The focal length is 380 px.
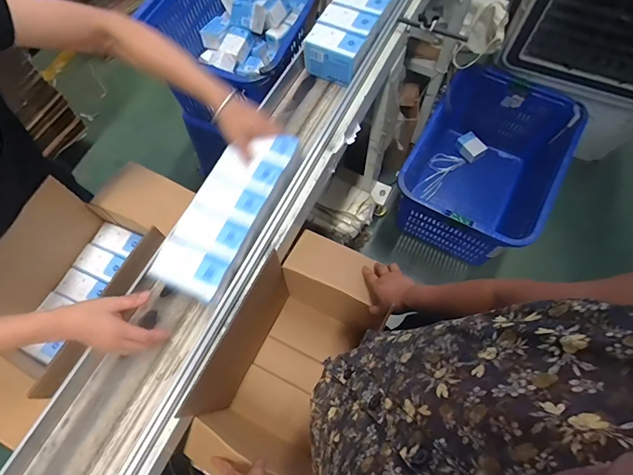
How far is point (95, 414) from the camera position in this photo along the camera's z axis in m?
0.619

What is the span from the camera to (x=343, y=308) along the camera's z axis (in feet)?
3.389

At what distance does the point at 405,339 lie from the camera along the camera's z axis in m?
0.385

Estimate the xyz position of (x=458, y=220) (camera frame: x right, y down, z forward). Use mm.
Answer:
(497, -61, 1320)

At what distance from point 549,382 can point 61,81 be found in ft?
8.202

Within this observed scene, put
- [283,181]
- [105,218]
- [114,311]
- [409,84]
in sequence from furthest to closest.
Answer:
[409,84]
[105,218]
[283,181]
[114,311]

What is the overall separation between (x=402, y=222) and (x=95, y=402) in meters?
1.320

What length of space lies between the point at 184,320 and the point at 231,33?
1.243m

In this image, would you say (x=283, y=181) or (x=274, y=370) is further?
(x=274, y=370)

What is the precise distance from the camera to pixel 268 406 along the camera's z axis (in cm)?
95.1

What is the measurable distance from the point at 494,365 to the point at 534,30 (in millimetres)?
1560

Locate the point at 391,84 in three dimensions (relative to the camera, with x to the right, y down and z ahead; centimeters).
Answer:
(21.2, -43.3, 106.6)

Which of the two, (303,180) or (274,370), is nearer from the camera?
(303,180)

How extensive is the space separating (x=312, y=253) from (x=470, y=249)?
98.8cm

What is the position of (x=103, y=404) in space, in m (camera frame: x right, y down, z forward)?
(-0.354, 0.277, 0.626)

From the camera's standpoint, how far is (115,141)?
6.032 ft

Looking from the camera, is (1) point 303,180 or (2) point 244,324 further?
(2) point 244,324

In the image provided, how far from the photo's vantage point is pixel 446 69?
1.381m

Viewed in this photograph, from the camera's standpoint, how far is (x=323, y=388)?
0.488m

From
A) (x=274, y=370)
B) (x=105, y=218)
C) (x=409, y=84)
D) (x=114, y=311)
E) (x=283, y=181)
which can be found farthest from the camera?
(x=409, y=84)

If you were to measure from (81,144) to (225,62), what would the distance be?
3.570 ft

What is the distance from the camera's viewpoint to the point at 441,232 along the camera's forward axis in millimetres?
1542

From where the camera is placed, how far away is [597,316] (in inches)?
9.65
